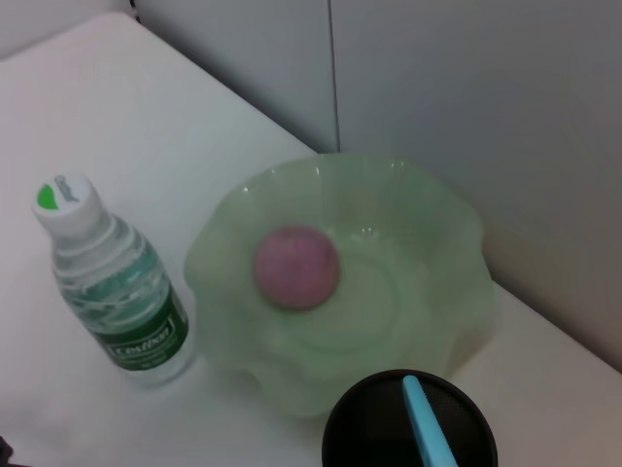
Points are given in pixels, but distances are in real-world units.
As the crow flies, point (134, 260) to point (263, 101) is 0.317 m.
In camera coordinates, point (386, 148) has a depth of 0.475 m.
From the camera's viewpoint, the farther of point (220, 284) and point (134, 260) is point (220, 284).
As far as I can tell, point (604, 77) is 0.289 m from the camera.
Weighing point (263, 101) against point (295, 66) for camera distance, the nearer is point (295, 66).
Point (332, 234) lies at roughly 0.482 m from the camera.
